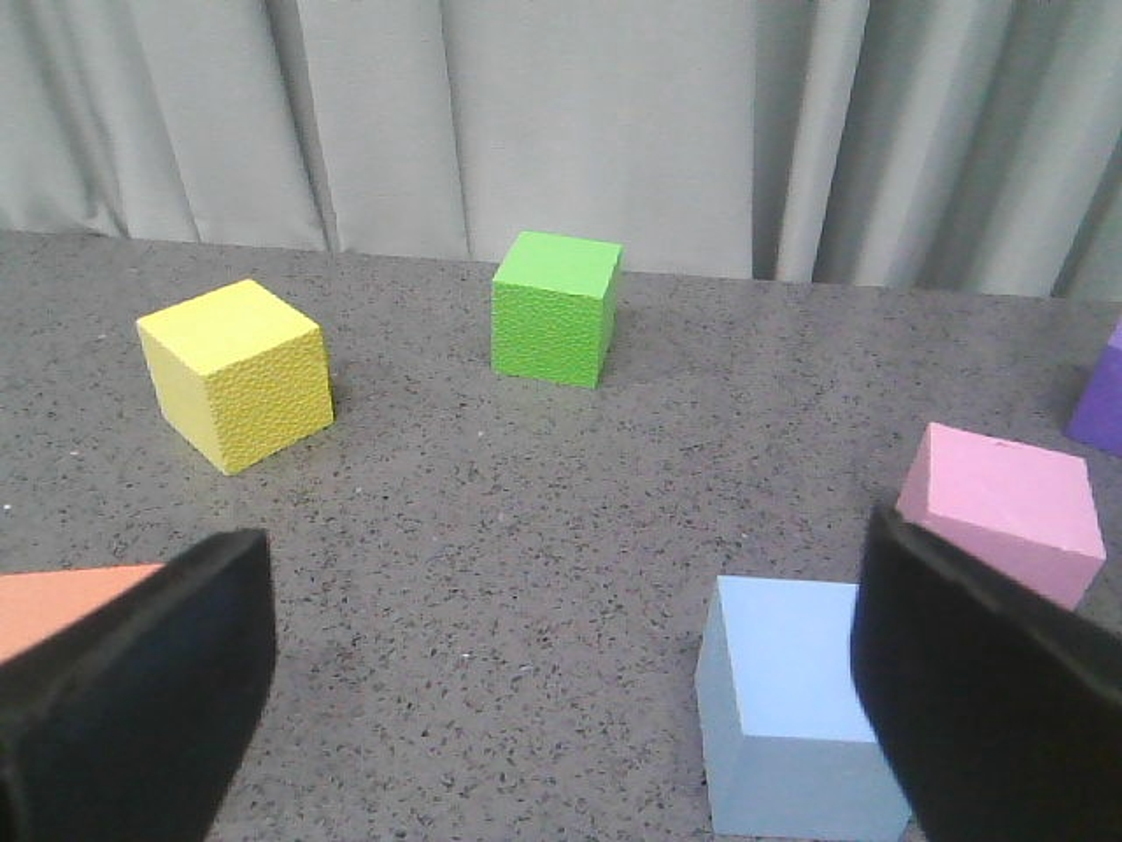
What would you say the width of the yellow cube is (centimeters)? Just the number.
9.0
